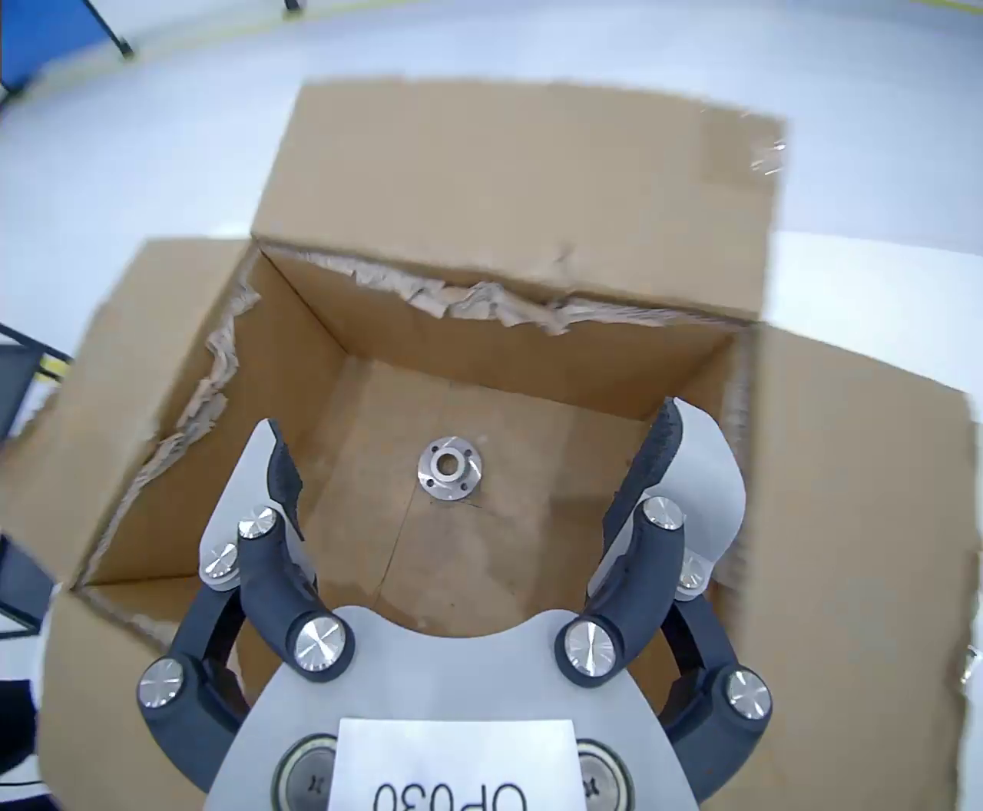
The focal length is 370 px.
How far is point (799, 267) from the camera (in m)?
0.356
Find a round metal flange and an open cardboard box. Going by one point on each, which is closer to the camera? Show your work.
Round metal flange: at (448, 466), depth ≈ 32.2 cm
Open cardboard box: at (537, 232), depth ≈ 20.4 cm
Compare the depths: 20.4 < 32.2
Closer: open cardboard box
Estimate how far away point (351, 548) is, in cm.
31.7
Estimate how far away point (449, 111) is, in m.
0.224
